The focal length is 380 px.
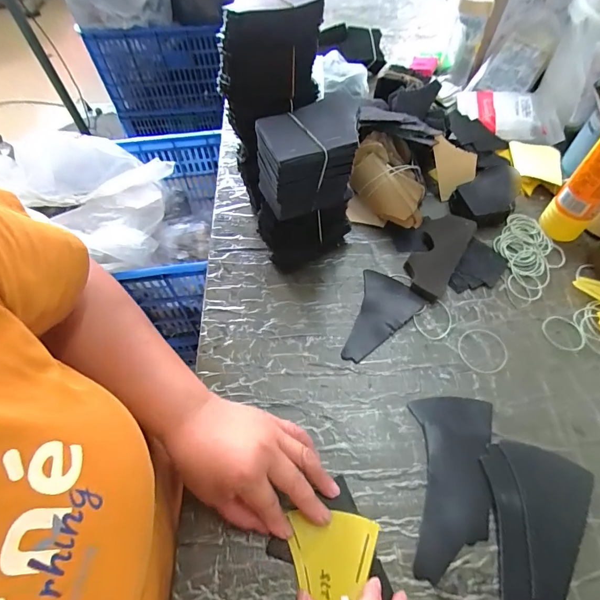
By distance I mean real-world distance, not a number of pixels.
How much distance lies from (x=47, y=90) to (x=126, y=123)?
2.662 feet

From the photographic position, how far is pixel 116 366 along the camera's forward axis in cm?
33.6

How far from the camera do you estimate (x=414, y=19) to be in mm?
811

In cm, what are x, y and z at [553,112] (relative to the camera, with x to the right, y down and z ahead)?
(42.3, -31.4, 59.3)

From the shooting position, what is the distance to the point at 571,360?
0.42 meters

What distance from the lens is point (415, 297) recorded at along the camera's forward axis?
0.47 meters

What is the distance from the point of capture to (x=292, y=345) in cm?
44.2

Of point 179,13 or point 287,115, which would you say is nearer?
point 287,115

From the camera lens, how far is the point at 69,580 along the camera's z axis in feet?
0.69

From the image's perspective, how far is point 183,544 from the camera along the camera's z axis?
34.9 cm

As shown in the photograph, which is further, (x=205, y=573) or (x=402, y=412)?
(x=402, y=412)

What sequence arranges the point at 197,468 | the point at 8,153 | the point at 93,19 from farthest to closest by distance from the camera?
the point at 93,19 > the point at 8,153 > the point at 197,468

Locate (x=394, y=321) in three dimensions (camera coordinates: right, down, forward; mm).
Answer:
(113, 23, 452)

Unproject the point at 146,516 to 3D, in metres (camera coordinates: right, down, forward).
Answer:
(-0.099, 0.139, 0.264)

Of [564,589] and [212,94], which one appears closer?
[564,589]

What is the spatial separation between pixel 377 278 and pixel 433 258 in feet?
0.25

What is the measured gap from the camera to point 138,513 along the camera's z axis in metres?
0.26

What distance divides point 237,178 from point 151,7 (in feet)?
3.24

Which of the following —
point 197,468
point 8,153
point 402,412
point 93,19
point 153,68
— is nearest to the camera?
point 197,468

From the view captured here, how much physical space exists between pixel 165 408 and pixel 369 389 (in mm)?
205

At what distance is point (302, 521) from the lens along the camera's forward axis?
1.161 feet

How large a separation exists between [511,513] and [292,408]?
220 millimetres

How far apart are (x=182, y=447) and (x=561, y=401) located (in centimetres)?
38.0
